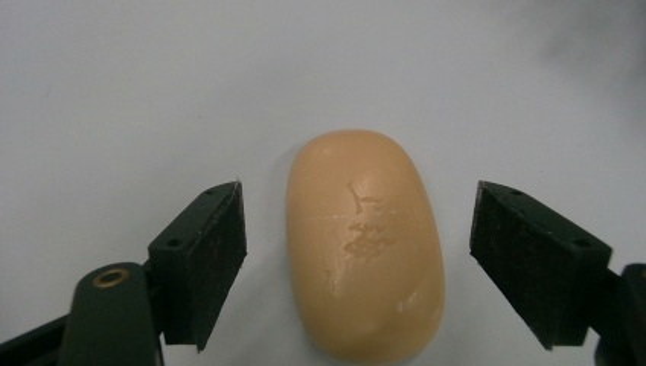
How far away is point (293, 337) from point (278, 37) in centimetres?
16.1

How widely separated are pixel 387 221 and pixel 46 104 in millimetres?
180

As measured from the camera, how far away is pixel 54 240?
13.9 cm

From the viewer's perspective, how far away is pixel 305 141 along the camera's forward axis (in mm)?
166

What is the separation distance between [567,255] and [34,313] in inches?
6.93

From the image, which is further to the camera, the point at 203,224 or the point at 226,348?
the point at 226,348

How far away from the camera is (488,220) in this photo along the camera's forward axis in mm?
90

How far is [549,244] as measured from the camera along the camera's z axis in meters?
0.07

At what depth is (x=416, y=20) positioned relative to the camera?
0.21m

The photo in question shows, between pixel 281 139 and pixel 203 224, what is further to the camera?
pixel 281 139

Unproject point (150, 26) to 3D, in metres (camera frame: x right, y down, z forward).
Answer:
(-0.103, -0.093, 0.194)

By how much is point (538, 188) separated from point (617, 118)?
0.07 meters

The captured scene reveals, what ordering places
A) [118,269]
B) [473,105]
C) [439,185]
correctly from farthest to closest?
[473,105] > [439,185] > [118,269]

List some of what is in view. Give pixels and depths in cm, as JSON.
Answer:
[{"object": "soap bar", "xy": [364, 244], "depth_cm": 11.9}]

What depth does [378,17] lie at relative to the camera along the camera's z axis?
0.20m

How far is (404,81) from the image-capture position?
184 mm

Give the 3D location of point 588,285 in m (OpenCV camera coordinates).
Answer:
(0.053, 0.020, 0.065)

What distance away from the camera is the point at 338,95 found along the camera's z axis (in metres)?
0.18
